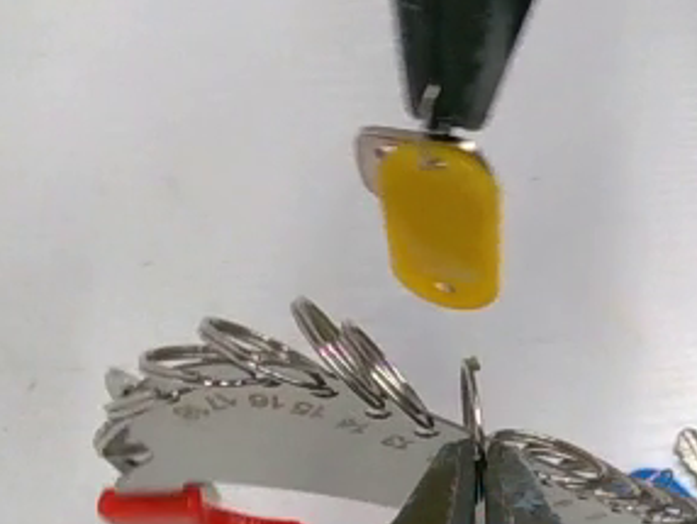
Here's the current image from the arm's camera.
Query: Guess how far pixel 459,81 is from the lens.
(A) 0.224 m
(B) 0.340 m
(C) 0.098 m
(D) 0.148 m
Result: D
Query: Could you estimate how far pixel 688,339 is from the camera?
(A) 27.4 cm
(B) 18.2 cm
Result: A
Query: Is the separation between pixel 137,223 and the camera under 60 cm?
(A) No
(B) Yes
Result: B
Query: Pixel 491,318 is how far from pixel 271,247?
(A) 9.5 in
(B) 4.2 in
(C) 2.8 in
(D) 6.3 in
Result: C
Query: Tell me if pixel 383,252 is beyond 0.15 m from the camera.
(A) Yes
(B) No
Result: A
